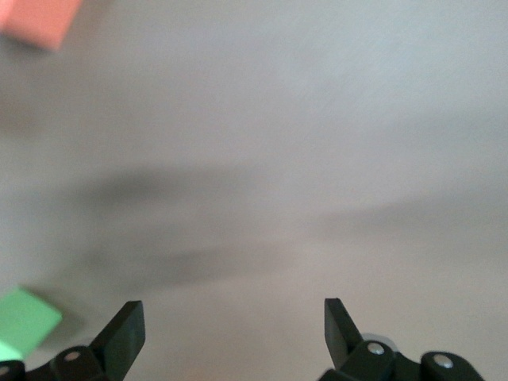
Operator: Using the usual image convention with the origin at the top-left corner, which has a greater row index: the orange cube at pixel column 40, row 23 or the green block at pixel column 28, row 319?
Robot: the green block
Operator: If the photo were a map with north at the top, would the green block at pixel column 28, row 319 be north of the orange cube at pixel column 40, row 23?
Robot: no
